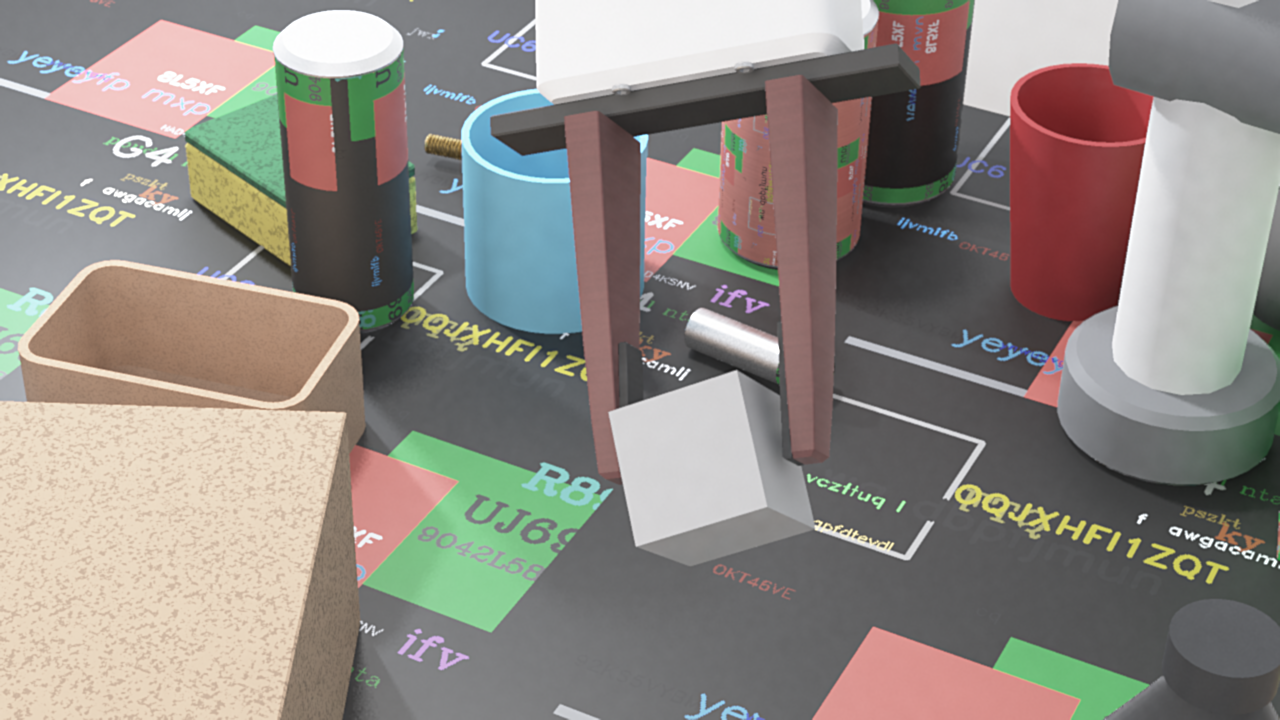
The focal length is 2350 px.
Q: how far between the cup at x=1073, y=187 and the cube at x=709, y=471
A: 470 mm
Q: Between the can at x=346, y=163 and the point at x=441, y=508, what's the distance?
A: 152 mm
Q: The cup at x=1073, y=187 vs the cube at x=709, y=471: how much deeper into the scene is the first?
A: 428 mm
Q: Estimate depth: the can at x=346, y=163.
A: 971 mm
